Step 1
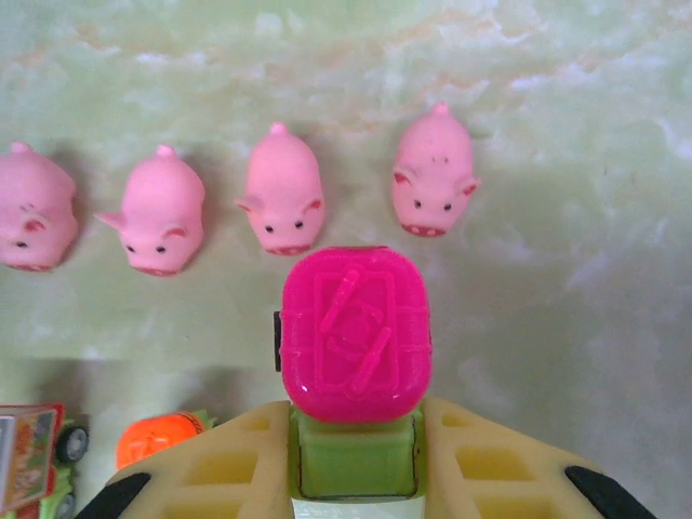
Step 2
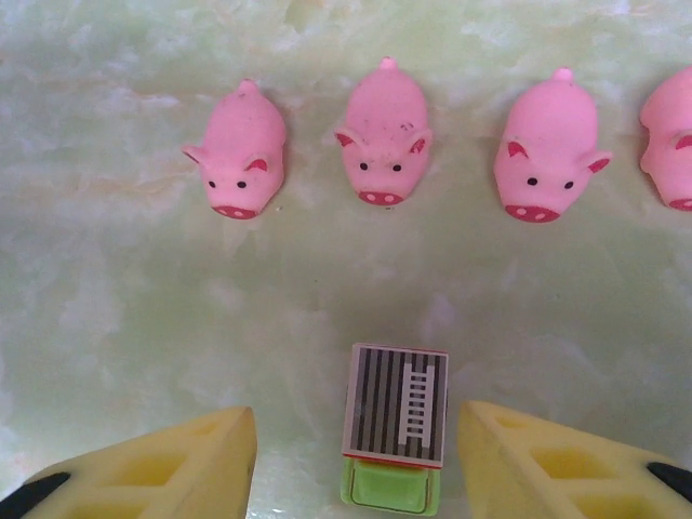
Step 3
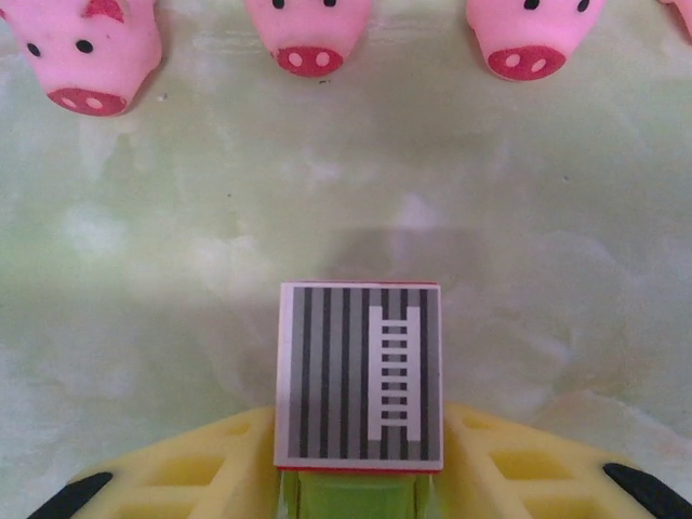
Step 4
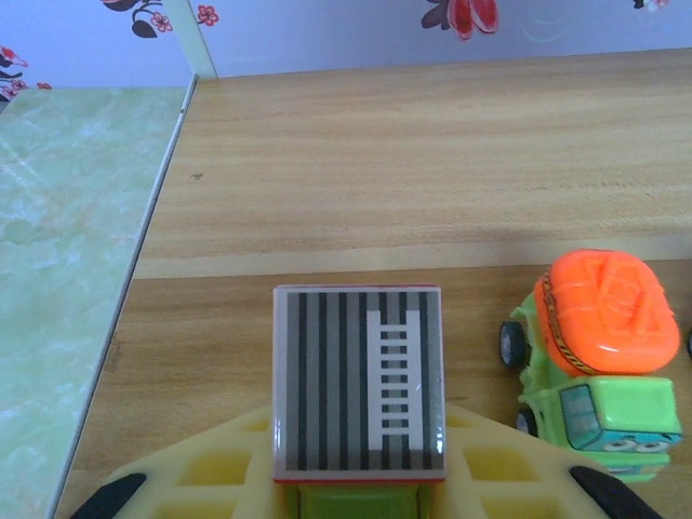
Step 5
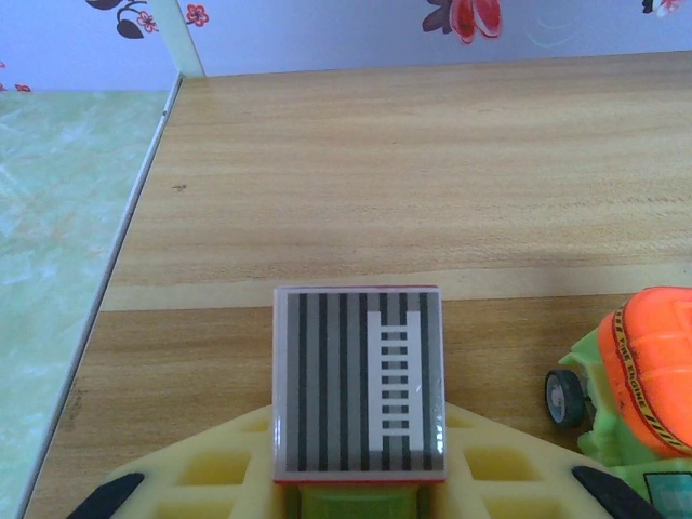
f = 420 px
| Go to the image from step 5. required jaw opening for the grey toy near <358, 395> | 2.6 centimetres |
